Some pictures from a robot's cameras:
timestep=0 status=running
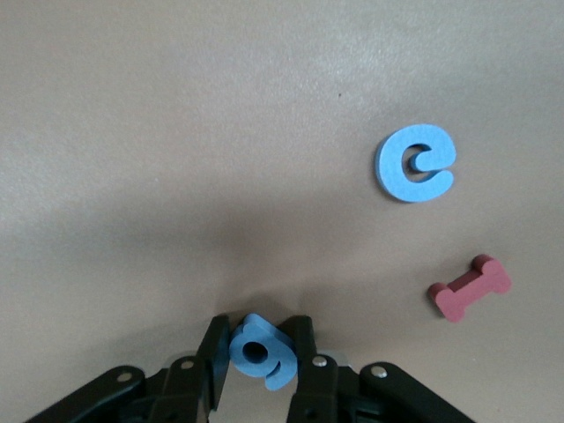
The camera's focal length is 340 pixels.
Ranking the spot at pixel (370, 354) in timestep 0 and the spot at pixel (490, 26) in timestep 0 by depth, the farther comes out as the spot at pixel (370, 354) in timestep 0.
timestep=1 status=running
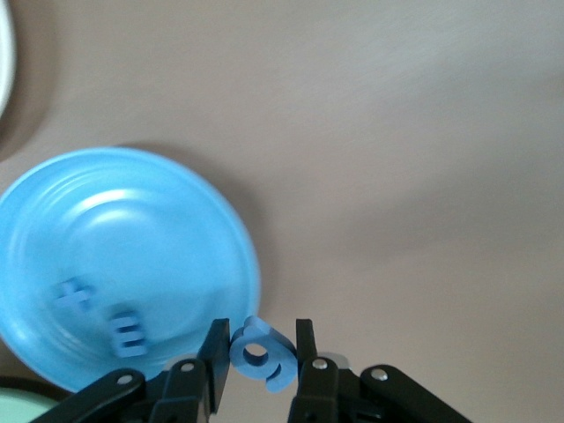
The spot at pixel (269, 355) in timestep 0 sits 14.4 cm from the camera.
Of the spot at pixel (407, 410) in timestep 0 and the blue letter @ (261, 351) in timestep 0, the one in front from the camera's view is the spot at pixel (407, 410) in timestep 0.
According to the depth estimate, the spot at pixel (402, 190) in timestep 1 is 26.6 cm from the camera.
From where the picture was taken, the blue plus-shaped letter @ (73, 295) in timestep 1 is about 26.7 cm away.
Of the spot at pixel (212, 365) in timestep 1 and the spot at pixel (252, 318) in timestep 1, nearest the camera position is the spot at pixel (212, 365) in timestep 1.
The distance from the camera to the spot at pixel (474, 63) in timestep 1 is 24.7 cm.
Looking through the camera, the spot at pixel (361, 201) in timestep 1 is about 26.7 cm away.
